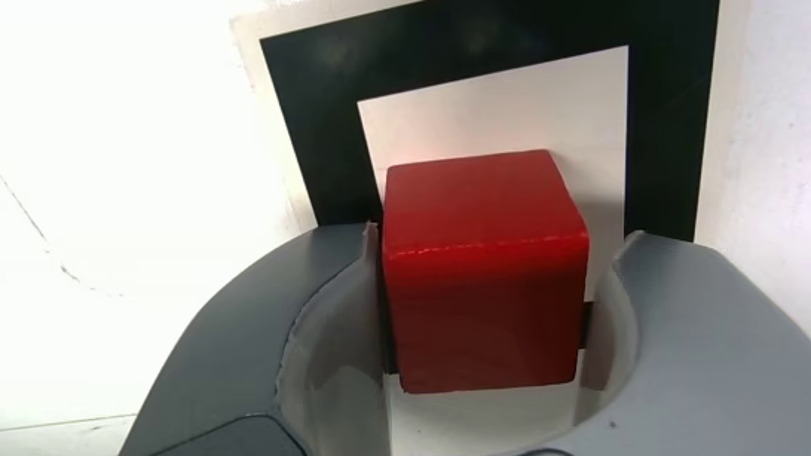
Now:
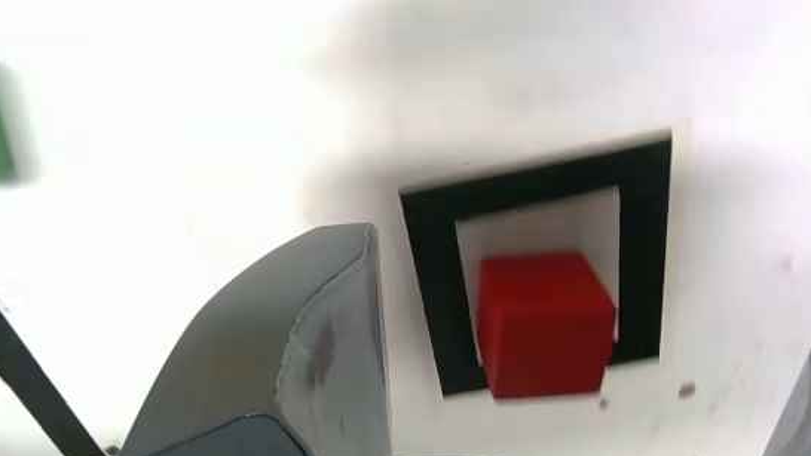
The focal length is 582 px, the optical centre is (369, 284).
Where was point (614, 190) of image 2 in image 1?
[619, 51]
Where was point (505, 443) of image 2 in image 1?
[456, 445]
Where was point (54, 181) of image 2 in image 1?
out of view
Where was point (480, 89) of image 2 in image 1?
out of view
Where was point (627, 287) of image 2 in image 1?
[633, 222]
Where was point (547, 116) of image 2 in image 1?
out of view
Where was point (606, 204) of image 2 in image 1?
[600, 75]
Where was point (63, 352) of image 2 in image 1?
out of view
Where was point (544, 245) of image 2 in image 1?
[498, 147]
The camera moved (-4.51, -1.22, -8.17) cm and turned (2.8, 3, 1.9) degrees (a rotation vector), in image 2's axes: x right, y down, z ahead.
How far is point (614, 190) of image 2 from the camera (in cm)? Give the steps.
Match in image 1: (619, 51)
Lens distortion: small
With the camera's turn undone = (619, 51) rotated by (-2.8, -3, -1.9) degrees = (573, 80)
Disparity in y = 80 - 190 = -110 px
Pixels from centre = 80 - 284 = -204 px
Depth = (focal length * move down - pixels from centre * move ahead) / disparity = (582 * (-1.22) - (-204) * (-8.17)) / (-110) = (-710.04 - 1666.68) / (-110) = -2376.72 / (-110) = 21.6 cm
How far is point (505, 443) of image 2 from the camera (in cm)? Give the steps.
Match in image 1: (456, 445)
Lens distortion: small
With the camera's turn undone = (456, 445) rotated by (-2.8, -3, -1.9) degrees = (432, 472)
Disparity in x = 432 - 505 = -73 px
Pixels from centre = 432 - 369 = 63 px
Depth = (focal length * move right - pixels from centre * move ahead) / disparity = (582 * (-4.51) - 63 * (-8.17)) / (-73) = (-2624.82 - (-514.71)) / (-73) = -2110.11 / (-73) = 28.9 cm
